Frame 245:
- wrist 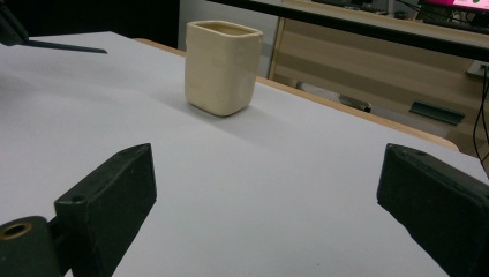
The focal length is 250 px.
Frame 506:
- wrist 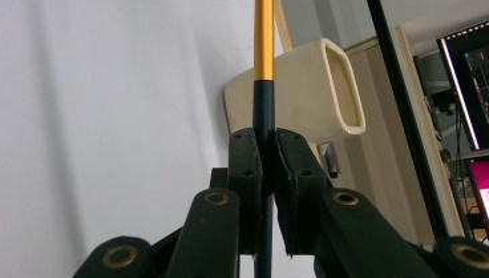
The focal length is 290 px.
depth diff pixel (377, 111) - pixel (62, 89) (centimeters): 113.8
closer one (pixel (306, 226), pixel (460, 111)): pixel (306, 226)
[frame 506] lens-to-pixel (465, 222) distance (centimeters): 131.5
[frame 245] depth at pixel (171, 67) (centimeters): 48.8
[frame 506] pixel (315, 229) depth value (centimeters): 7.6
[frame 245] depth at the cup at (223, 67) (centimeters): 29.5
